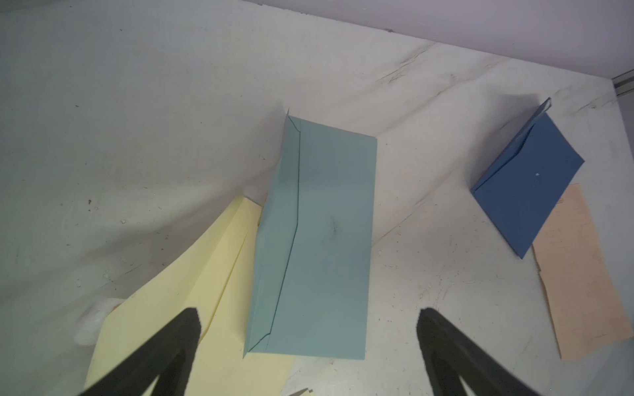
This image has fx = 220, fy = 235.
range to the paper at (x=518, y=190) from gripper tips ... 37.0 centimeters
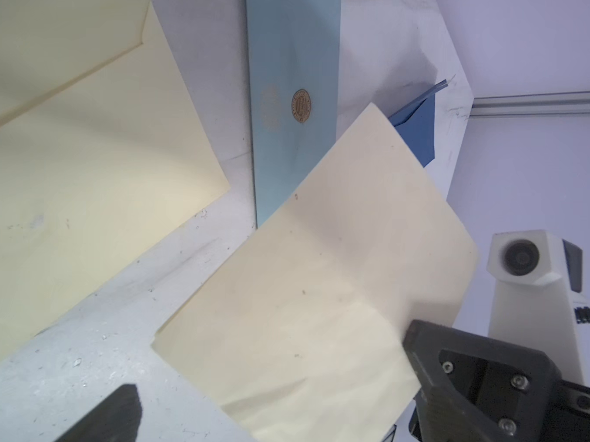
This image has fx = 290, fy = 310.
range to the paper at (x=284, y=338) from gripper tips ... 2.4 centimeters
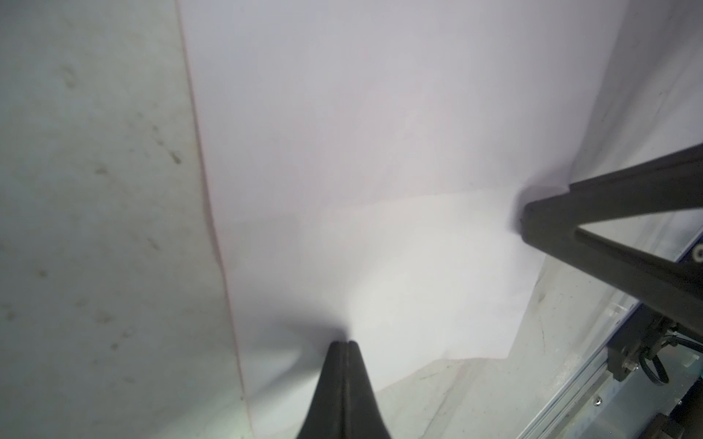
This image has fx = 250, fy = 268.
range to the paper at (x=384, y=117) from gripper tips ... 8.2 centimeters
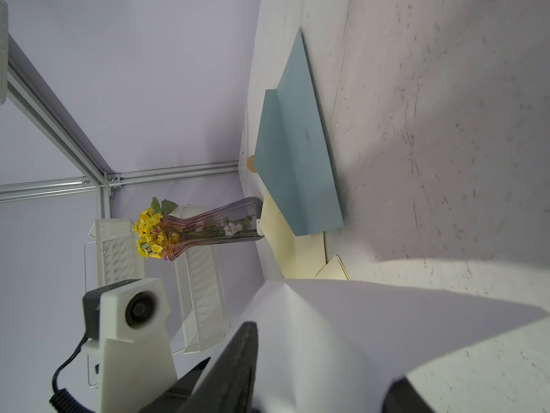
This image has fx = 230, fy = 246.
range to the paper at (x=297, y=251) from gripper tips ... 30.8 centimeters
